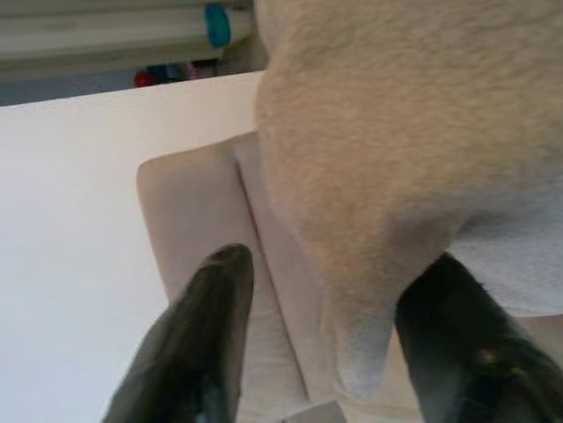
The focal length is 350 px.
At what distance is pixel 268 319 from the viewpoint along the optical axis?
74.3 centimetres

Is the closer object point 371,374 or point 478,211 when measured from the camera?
point 478,211

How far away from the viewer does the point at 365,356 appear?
0.252 feet

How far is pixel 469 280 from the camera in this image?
0.072m

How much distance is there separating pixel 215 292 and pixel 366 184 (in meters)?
0.037

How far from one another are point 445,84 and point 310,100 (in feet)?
0.079

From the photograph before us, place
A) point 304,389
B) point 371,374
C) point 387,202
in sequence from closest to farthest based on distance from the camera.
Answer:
1. point 387,202
2. point 371,374
3. point 304,389

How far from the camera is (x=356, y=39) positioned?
0.063 meters

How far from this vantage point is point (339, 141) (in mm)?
66

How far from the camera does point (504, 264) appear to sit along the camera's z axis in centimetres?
8.9

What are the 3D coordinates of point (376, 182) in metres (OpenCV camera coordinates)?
(0.016, -0.006, 0.062)

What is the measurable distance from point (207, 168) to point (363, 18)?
2.385 feet

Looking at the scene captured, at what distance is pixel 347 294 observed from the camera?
68 mm

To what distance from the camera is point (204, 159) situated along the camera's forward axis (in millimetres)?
772

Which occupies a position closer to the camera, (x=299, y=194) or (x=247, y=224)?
(x=299, y=194)

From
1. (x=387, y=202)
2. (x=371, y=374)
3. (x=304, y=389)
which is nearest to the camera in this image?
(x=387, y=202)

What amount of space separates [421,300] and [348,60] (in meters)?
0.050

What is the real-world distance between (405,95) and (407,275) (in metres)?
0.032

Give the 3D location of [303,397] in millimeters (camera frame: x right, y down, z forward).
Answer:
(46, 379, 749)

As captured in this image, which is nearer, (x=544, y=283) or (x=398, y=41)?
(x=398, y=41)

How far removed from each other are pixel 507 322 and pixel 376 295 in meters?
0.023

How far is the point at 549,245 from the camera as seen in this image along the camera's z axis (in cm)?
8.0

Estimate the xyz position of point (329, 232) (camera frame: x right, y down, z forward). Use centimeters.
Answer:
(0.9, 0.3, 6.9)
